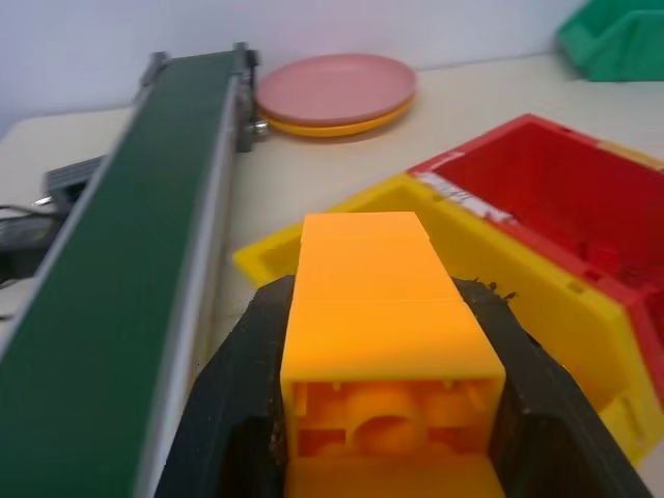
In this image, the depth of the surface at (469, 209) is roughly twenty-three centimetres.
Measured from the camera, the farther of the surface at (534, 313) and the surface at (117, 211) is the surface at (117, 211).
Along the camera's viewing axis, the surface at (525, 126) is twenty-nine centimetres out.
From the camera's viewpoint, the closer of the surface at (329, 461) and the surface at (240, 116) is the surface at (329, 461).
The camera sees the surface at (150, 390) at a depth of seventeen centimetres.
